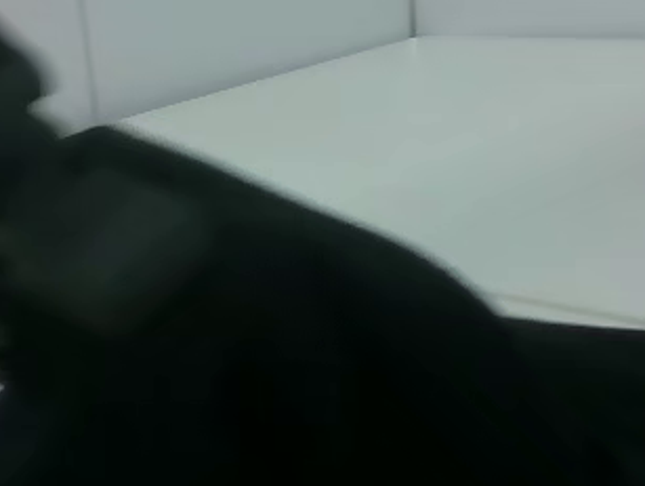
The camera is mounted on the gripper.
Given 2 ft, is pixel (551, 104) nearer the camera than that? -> no
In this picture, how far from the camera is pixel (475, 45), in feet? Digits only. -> 3.9
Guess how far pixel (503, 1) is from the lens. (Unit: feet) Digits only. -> 4.0
